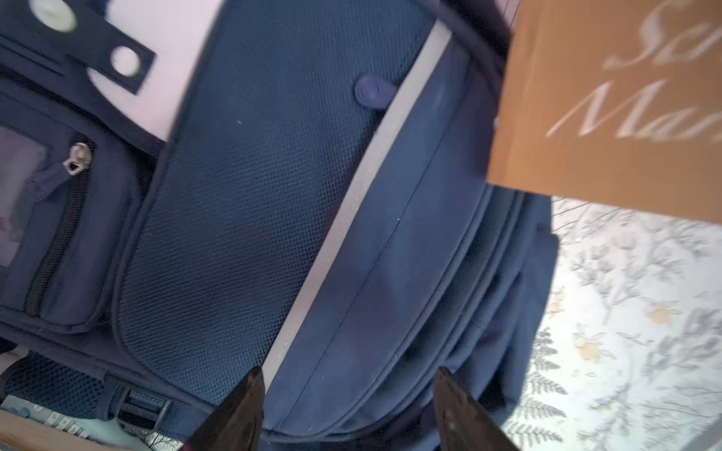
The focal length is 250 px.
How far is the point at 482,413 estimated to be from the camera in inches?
2.74

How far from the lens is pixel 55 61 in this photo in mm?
129

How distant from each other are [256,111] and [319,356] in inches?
4.75

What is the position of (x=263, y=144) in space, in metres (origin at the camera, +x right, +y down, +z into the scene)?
(-0.042, -0.041, 0.120)

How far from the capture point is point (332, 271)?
4.98 inches

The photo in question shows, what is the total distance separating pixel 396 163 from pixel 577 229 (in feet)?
0.575

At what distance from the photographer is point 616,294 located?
7.60 inches

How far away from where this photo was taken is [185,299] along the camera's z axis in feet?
0.461

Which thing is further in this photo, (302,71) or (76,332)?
(76,332)

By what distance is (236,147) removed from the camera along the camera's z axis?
0.403 feet

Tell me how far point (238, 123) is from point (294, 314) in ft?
0.307

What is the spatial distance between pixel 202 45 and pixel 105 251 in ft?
0.399

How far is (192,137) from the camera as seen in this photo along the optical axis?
0.414 ft

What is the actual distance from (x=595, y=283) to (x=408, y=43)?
217 mm

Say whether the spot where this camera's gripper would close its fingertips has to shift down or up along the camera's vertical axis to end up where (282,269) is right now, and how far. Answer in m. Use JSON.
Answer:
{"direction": "up", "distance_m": 0.035}

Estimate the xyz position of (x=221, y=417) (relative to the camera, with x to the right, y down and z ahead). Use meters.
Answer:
(-0.036, 0.047, 0.070)

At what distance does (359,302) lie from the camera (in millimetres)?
128

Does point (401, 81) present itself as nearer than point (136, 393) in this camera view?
Yes

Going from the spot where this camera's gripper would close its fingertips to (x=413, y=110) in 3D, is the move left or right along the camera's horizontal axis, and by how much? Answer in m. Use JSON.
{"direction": "right", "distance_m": 0.026}

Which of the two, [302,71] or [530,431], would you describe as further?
[530,431]

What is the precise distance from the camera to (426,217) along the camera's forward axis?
0.364 feet

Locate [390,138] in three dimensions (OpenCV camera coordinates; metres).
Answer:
(0.016, -0.039, 0.106)

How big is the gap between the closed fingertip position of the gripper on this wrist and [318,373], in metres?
0.053

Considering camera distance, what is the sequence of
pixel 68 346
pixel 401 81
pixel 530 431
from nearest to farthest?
pixel 401 81 < pixel 68 346 < pixel 530 431

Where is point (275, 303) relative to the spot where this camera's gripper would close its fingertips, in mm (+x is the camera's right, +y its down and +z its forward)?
(-40, -17, 40)

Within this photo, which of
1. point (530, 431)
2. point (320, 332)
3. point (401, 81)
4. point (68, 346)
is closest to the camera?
point (401, 81)

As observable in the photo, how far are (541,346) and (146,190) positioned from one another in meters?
0.292
